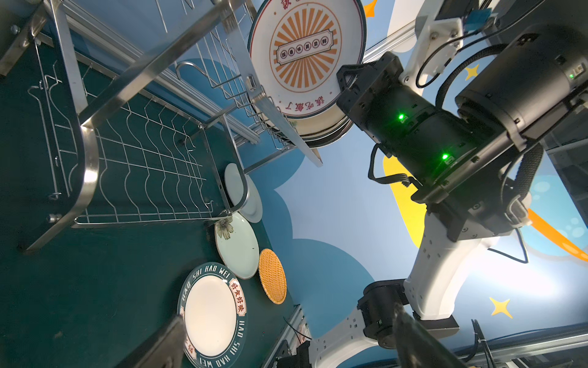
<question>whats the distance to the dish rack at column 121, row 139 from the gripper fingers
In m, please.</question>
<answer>0.449 m</answer>
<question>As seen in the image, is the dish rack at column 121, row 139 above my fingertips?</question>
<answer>yes</answer>
